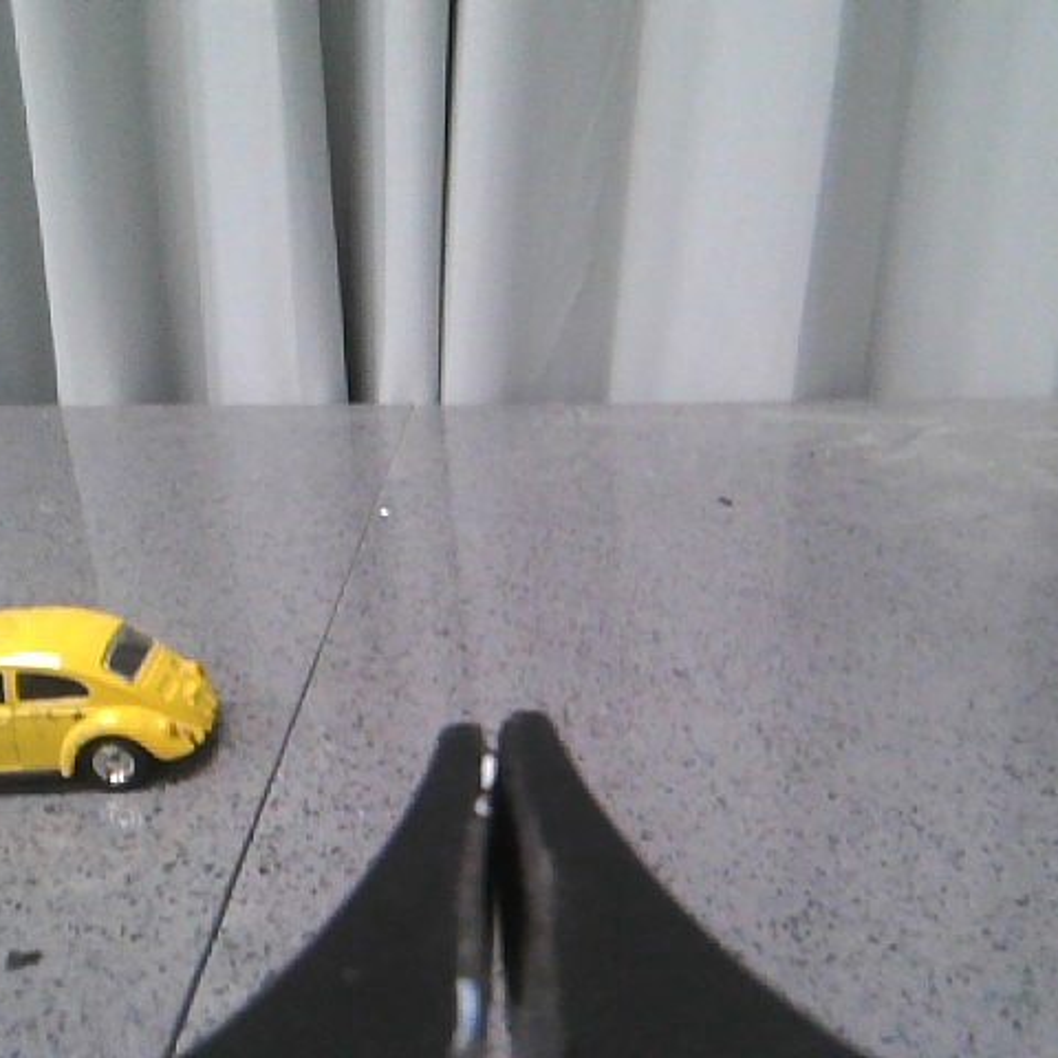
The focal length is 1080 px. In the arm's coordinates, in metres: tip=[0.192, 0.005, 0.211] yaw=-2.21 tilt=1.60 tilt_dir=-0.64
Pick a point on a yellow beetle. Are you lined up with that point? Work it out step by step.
Yellow beetle: pixel (45, 688)
Where the gripper would land if lowered straight down: below the picture
Gap right in the picture ≈ -0.131 m
Gap up in the picture ≈ 0.165 m
Picture right, in the arm's axes = (cos(yaw), sin(yaw)) = (cos(-2.21), sin(-2.21)) = (-0.597, -0.803)
Picture up, in the arm's axes = (-sin(yaw), cos(yaw)) = (0.803, -0.597)
Move = gap right × picture right + gap up × picture up = -0.131 × (-0.597, -0.803) + 0.165 × (0.803, -0.597) = (0.211, 0.007) m
Target = tip + move = (0.192, 0.005) + (0.211, 0.007) = (0.403, 0.012) m
Distance to move = √(0.211² + 0.007²) = 0.211 m
Lined up (within 0.02 m)? 0.211 ≥ 0.02, so no
